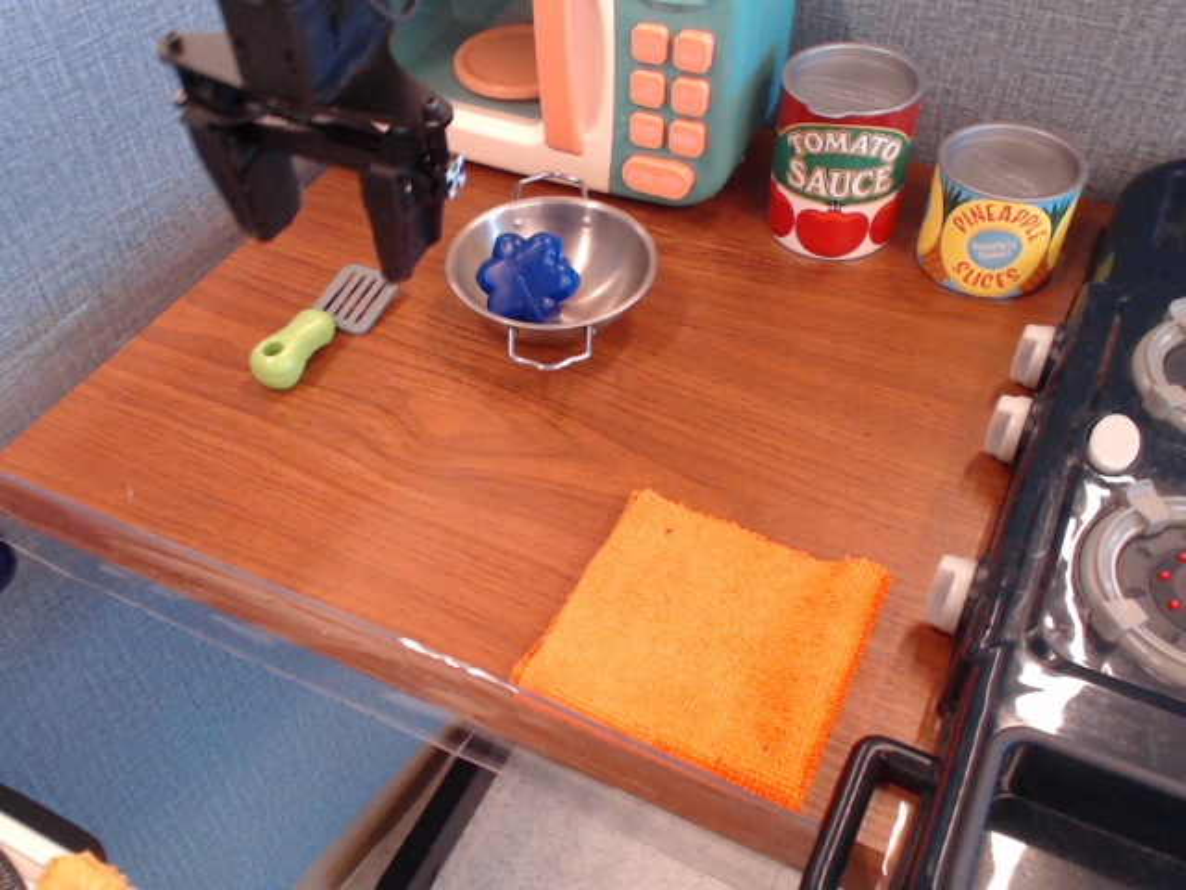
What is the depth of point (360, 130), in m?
0.35
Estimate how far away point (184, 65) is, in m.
0.35
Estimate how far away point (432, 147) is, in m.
0.34
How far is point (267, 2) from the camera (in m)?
0.31
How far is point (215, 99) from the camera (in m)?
0.36
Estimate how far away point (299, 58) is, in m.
0.32
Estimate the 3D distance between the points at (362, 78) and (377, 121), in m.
0.02
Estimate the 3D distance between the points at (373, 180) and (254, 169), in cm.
6.1
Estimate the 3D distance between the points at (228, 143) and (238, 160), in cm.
0.8
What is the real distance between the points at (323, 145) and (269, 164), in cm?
4.0
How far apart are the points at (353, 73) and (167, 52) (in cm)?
6.1
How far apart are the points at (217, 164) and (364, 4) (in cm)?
7.4
